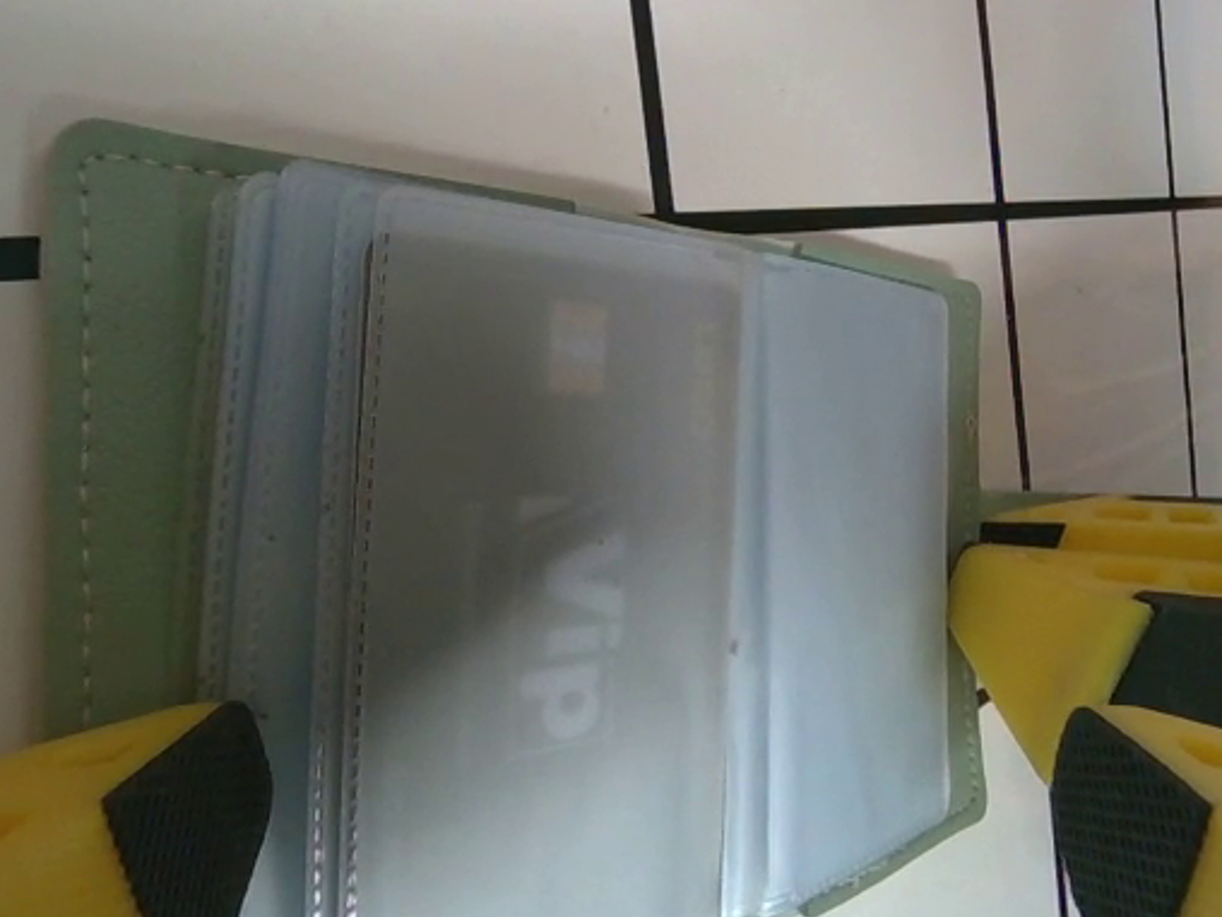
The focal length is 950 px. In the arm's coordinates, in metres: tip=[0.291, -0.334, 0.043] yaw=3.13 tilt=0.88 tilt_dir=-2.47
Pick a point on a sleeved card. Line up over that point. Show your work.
Sleeved card: pixel (544, 590)
Spot straight below the gripper: (512, 700)
Error right in the picture ≈ 0.004 m
Error up in the picture ≈ 0.013 m
Picture right, in the arm's axes = (cos(yaw), sin(yaw)) = (cos(3.13), sin(3.13)) = (-1.000, 0.012)
Picture up, in the arm's axes = (-sin(yaw), cos(yaw)) = (-0.012, -1.000)
Move = error right × picture right + error up × picture up = 0.004 × (-1.000, 0.012) + 0.013 × (-0.012, -1.000) = (-0.004, -0.013) m
Target = tip + move = (0.291, -0.334) + (-0.004, -0.013) = (0.287, -0.347) m
Distance to move = √((-0.004)² + (-0.013)²) = 0.014 m
Lined up before the move (within 0.02 m)? 0.014 < 0.02, so yes
